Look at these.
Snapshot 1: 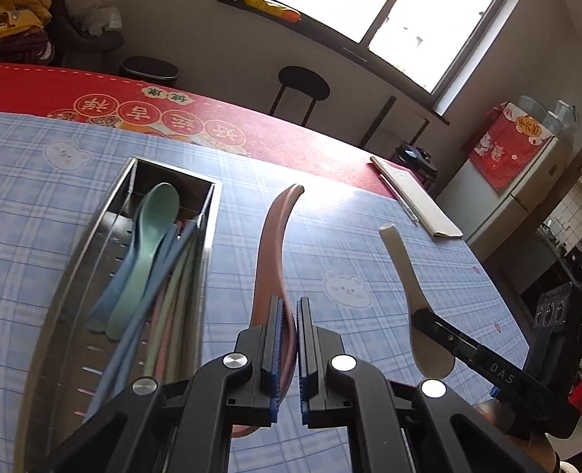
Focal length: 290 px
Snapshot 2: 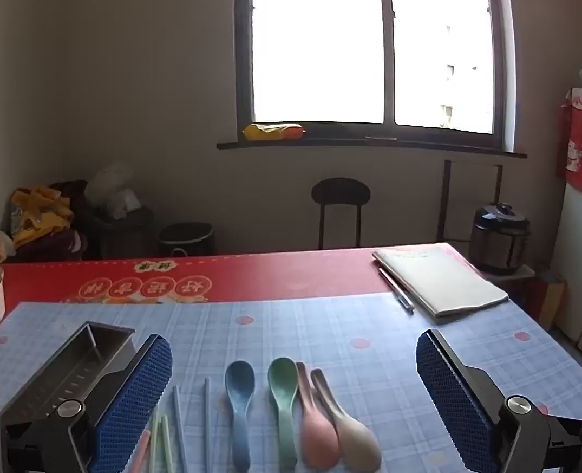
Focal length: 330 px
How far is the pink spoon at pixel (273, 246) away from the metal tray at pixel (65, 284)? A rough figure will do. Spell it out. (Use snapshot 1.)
One hundred twenty-nine millimetres.
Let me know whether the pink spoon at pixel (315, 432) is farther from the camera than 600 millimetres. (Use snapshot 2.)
No.
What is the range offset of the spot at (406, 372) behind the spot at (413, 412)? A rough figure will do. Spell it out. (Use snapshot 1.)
Two hundred seven millimetres.
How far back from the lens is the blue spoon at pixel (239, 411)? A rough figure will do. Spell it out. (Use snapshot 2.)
Three hundred sixteen millimetres.
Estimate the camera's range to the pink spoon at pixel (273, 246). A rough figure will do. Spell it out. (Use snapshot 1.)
One hundred forty-five millimetres.
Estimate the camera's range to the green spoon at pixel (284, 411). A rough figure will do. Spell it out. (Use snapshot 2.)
Three hundred fifteen millimetres.
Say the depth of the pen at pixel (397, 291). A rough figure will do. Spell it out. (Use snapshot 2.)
Five hundred sixty-seven millimetres.
